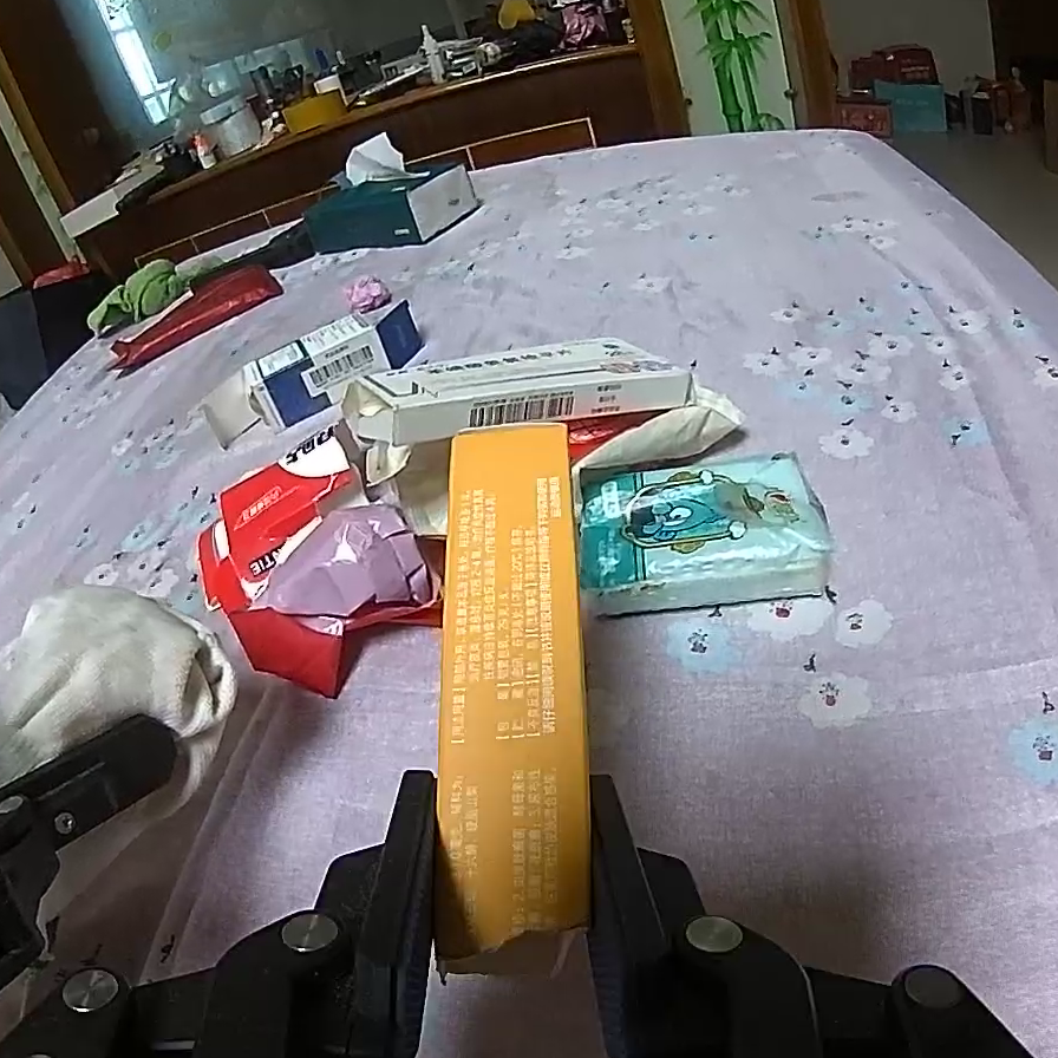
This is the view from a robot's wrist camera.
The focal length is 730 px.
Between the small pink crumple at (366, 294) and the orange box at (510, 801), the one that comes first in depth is the orange box.
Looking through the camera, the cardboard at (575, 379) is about 0.24 meters away.
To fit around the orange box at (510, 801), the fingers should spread 0.02 meters.
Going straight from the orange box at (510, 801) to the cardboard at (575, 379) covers 0.17 meters.
